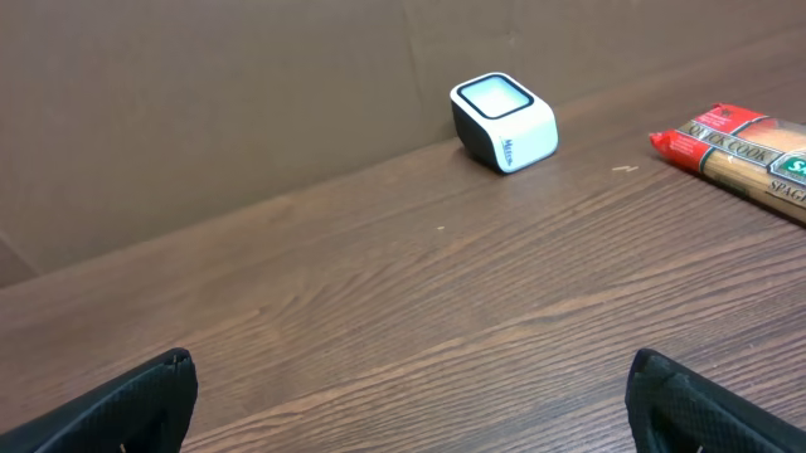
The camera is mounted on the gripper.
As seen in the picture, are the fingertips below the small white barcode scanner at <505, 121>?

Yes

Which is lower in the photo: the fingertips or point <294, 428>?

Point <294, 428>

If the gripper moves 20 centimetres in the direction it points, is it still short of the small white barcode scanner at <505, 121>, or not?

Yes

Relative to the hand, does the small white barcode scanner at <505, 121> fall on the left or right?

Right

